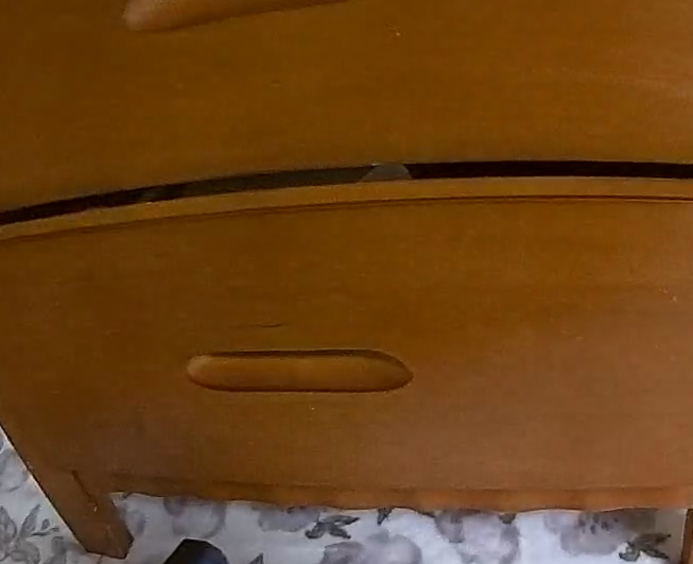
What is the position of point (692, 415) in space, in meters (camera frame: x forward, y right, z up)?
(0.254, 0.152, -0.058)

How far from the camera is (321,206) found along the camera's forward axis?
0.770 feet

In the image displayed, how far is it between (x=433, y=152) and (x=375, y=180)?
25 mm

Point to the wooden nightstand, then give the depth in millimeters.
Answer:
(379,85), 226 millimeters

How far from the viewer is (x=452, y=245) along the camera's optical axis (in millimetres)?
233

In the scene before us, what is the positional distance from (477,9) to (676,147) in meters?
0.087

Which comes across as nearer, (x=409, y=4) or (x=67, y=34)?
(x=409, y=4)

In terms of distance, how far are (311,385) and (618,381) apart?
0.132m

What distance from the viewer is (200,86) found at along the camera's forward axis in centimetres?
24.1

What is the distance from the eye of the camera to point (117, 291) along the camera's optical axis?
0.897 feet

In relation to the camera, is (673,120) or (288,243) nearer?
(673,120)

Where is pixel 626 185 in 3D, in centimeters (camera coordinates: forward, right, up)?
(21.2, 9.7, 3.6)

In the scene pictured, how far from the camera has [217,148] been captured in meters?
0.254

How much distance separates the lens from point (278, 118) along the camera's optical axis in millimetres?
242

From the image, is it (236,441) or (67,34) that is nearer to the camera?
(67,34)

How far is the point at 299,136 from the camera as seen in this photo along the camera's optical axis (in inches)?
9.61

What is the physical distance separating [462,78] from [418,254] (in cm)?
6.6

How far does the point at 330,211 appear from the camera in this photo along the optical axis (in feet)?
0.770
